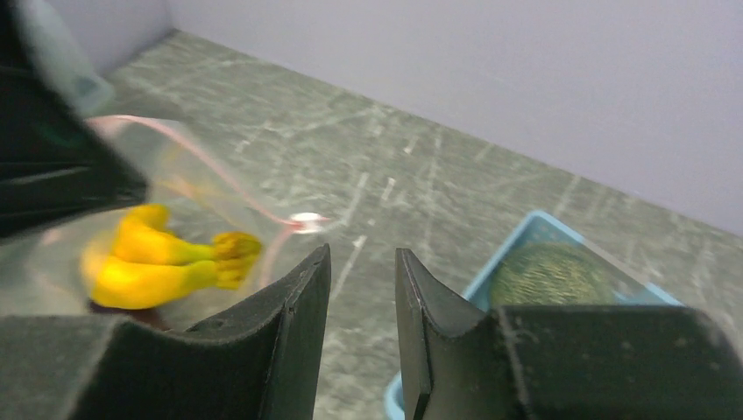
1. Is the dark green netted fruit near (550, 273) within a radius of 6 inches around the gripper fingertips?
nope
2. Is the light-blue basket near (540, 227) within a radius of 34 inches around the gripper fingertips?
yep
